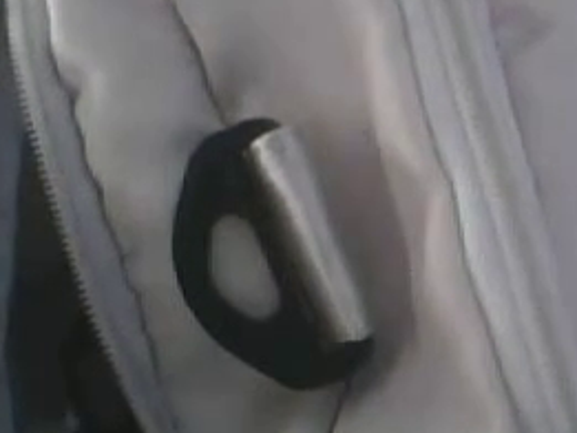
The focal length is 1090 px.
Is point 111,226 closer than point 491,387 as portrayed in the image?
No

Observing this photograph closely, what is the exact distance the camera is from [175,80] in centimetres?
20.3

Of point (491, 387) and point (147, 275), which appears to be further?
point (147, 275)

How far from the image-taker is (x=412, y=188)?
177 mm

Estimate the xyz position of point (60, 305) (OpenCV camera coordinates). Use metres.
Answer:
(-0.043, 0.017, 0.207)

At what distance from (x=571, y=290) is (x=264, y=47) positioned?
6.8 centimetres

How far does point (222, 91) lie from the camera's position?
0.199 metres

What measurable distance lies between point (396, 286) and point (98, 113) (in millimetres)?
71

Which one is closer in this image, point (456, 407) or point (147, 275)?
point (456, 407)

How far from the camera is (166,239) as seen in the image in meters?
0.198

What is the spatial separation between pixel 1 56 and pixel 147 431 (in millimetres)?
81

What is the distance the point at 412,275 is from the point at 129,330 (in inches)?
2.11

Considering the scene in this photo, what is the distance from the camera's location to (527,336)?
0.162 metres

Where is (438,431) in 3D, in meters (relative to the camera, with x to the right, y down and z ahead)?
(0.022, 0.032, 0.162)

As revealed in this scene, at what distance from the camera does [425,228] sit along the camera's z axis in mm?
175

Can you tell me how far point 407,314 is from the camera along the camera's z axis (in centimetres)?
17.5

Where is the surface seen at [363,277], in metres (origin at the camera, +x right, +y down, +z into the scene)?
(0.013, 0.010, 0.182)

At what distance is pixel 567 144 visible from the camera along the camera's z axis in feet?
0.580

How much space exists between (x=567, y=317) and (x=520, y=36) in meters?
0.046

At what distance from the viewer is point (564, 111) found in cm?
17.7

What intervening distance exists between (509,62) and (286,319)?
5.6 centimetres
